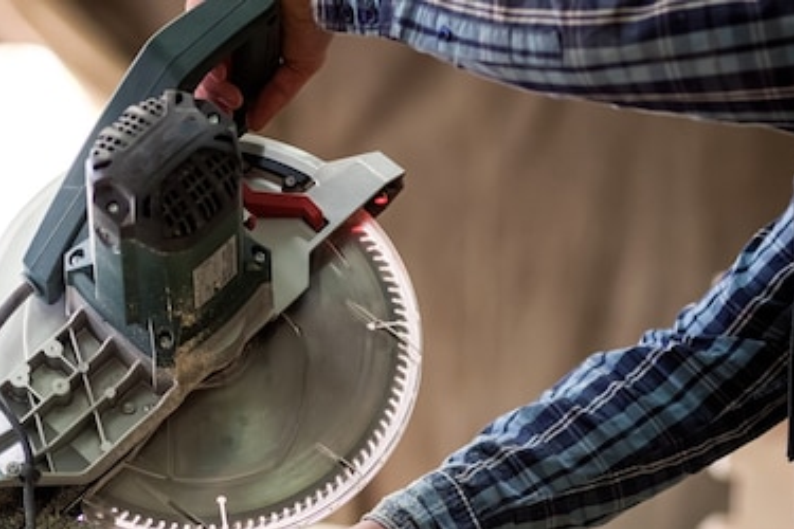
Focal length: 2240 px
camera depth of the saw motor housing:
4.6 ft
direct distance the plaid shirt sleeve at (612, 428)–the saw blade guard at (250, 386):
1.0 ft
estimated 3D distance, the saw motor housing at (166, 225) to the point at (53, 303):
0.4 ft
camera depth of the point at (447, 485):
5.4 ft
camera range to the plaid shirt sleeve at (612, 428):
5.5 ft
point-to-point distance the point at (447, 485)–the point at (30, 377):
1.2 ft
